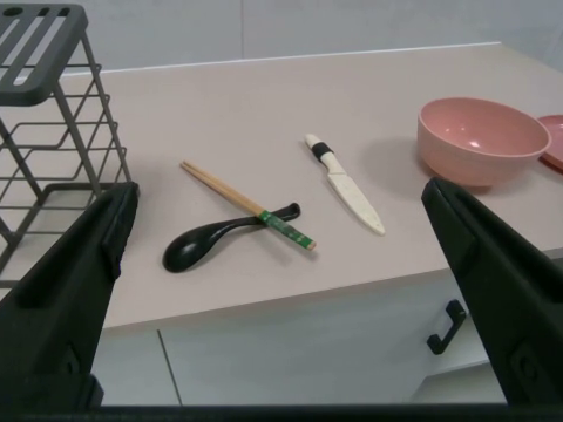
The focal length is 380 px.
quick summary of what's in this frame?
A black spoon, chopsticks, a white knife, a pink bowl, part of a red dish and a dark wire rack on a light countertop, seen between two dark gripper fingers.
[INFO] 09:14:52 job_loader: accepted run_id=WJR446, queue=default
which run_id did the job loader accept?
WJR446
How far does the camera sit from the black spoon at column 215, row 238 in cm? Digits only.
38.5
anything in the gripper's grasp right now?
No, the fingers are open with nothing between them.
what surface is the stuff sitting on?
A light beige countertop above pale cabinet fronts.
